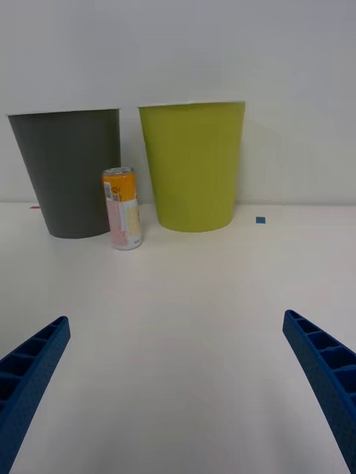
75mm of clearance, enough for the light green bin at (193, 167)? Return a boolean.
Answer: false
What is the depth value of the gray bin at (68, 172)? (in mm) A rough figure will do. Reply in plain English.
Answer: The gray bin at (68, 172) has a depth from the camera of 502mm.
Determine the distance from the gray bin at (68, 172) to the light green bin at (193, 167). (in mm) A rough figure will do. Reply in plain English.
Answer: In the real scene, the gray bin at (68, 172) and the light green bin at (193, 167) are separated by 216mm, point to point.
